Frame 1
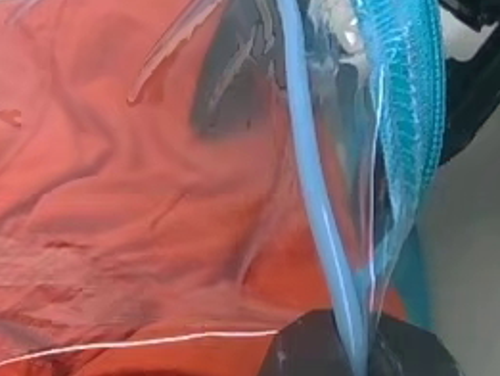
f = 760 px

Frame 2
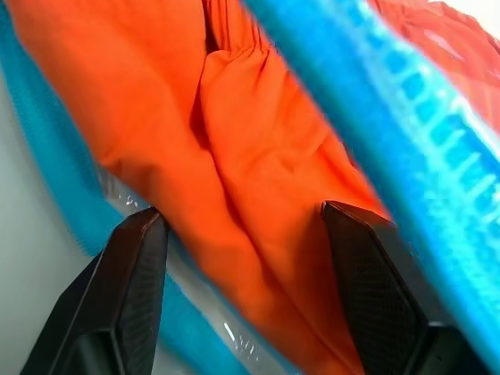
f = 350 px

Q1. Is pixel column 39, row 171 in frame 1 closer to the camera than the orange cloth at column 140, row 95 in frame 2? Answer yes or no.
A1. No.

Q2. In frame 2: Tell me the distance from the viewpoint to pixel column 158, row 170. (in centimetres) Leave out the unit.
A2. 8.5

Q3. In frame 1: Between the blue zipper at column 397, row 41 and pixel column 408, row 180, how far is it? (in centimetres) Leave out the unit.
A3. 2.1

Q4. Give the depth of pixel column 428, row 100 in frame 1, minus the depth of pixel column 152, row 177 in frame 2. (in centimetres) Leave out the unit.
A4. 2.5

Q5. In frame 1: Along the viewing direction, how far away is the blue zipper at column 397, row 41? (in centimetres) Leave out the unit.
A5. 11.0

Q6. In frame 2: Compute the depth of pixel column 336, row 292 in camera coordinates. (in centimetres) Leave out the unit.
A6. 9.2

